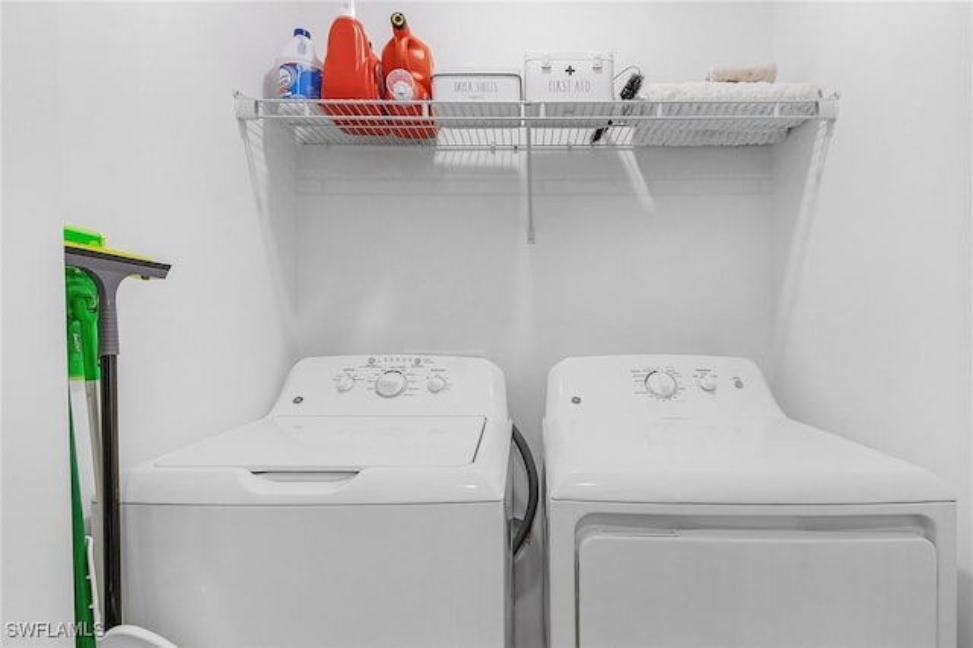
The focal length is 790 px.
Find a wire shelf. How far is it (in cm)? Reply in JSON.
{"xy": [538, 122], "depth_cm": 168.2}
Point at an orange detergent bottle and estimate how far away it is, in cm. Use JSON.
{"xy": [408, 84], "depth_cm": 160.2}
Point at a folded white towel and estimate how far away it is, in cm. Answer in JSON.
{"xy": [718, 104], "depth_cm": 158.7}
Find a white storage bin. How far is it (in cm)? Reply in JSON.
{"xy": [478, 99], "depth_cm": 161.5}
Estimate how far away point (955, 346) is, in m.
1.225
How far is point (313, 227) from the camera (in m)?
1.886
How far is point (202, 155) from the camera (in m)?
1.424
